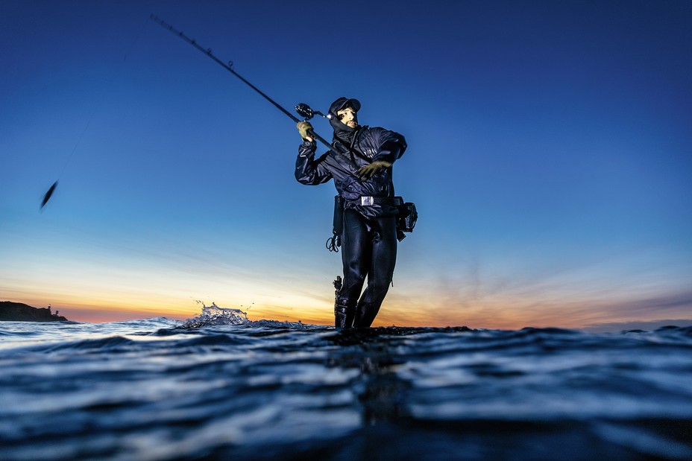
The man in black wetsuit near (360, 205): more than 2.1 m from the lens or not? Yes.
Could you estimate how far the black wading jacket near (349, 166) is from the camera (metres)? 3.12
Compute the depth of the spot at (368, 135) in camera coordinates. Use metres. 3.07
Taking 7 m as the threshold, is the spot at (367, 213) beyond it from the camera? No.
